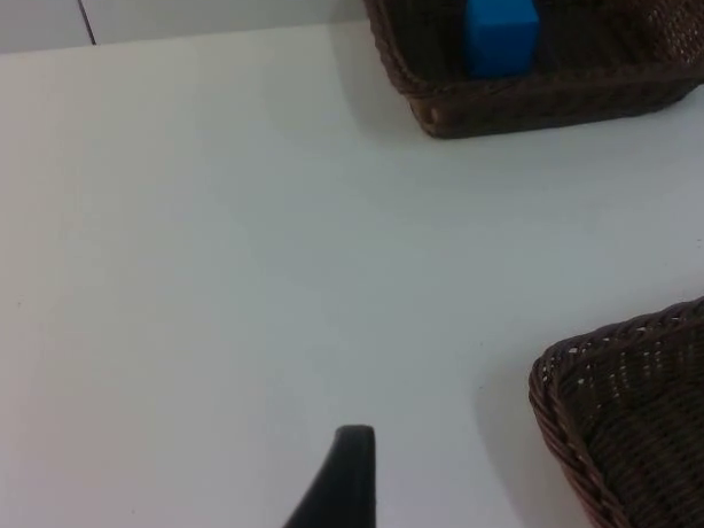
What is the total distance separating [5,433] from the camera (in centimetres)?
43.7

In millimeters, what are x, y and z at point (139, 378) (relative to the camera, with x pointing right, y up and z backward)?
(-138, -74, -459)

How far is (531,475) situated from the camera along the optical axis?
42.3 cm

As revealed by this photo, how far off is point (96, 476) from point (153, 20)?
411mm

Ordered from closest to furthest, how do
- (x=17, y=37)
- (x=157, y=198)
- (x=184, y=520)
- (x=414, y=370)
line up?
1. (x=184, y=520)
2. (x=414, y=370)
3. (x=157, y=198)
4. (x=17, y=37)

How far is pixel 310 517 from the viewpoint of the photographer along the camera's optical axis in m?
0.084

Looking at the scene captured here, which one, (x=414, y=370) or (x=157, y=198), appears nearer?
(x=414, y=370)

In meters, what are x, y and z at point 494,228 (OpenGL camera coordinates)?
(0.109, 0.027, -0.534)

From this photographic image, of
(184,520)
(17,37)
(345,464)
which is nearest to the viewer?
(345,464)

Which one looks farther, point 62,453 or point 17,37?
point 17,37

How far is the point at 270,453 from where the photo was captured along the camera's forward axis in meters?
0.430

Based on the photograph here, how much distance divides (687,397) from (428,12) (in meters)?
0.402

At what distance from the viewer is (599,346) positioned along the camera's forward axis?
16.02 inches

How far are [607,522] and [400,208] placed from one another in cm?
27.6

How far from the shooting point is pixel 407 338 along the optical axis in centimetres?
47.8

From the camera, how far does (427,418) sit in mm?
444

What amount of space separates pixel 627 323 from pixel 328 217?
0.231 meters

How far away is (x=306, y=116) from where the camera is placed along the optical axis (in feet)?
1.984

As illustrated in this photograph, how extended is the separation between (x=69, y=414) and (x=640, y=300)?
1.280 ft

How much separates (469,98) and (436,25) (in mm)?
163

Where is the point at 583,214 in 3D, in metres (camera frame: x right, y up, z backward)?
(0.178, 0.038, -0.543)

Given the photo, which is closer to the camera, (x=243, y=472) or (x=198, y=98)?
(x=243, y=472)

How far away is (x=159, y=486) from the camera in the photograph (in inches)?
16.45
